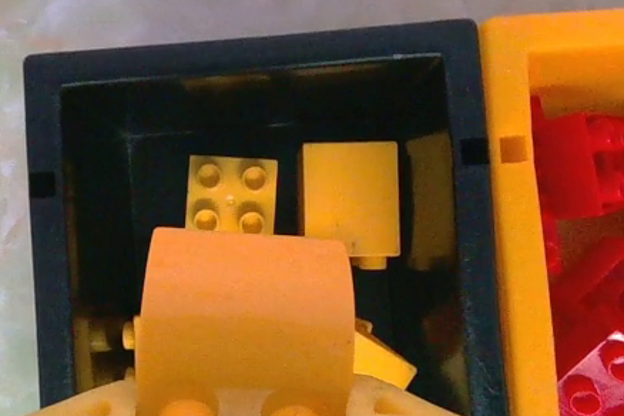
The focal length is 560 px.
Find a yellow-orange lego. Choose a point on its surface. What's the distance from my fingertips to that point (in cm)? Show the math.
Where the fingertips would meet: pixel (237, 375), depth ≈ 9.5 cm
Yellow-orange lego: pixel (349, 178), depth ≈ 18.7 cm
Ahead = object depth - fingertip depth = 18.7 - 9.5 = 9.2 cm
Right of the fingertips ≈ 3.9 cm
Down from the fingertips ≈ -3.7 cm
Straight-line distance = √(ahead² + right² + down²) = √(9.2² + 3.9² + (-3.7)²) = 10.7 cm
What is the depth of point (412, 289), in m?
0.190
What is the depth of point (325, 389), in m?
0.081
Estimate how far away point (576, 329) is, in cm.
18.3
